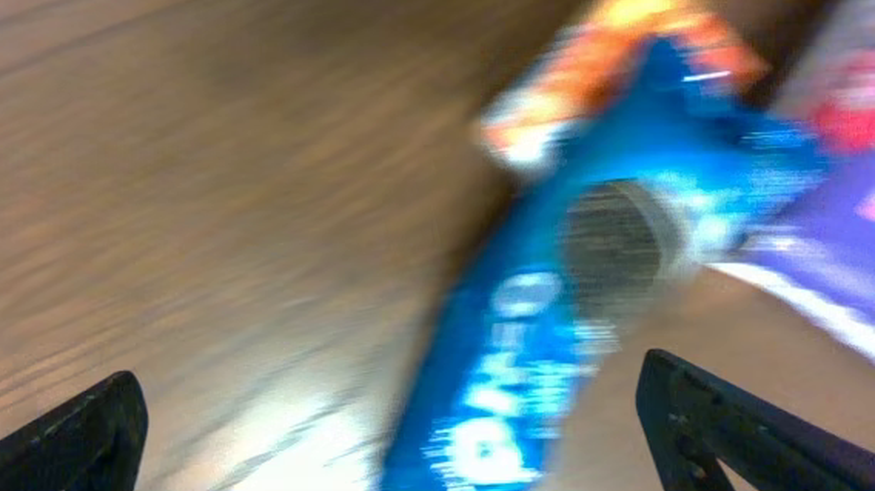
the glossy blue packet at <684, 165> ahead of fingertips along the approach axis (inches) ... 3
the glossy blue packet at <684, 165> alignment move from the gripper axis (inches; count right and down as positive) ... (+4, -1)
